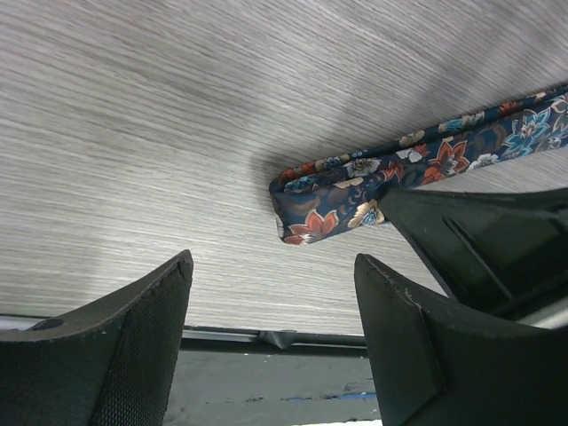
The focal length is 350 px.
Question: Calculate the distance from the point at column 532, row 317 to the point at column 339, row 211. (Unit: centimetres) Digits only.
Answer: 10.3

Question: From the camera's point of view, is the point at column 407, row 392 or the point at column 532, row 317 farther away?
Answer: point at column 532, row 317

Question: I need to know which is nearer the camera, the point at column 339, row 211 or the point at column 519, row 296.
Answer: point at column 519, row 296

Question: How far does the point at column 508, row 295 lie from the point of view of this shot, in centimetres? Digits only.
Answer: 16.4

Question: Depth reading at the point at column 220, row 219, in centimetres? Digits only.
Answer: 21.8

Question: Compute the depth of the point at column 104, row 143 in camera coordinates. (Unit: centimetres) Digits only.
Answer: 17.4

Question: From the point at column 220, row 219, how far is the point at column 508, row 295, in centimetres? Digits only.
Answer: 16.0

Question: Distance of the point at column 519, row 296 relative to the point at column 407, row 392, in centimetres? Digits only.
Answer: 10.3

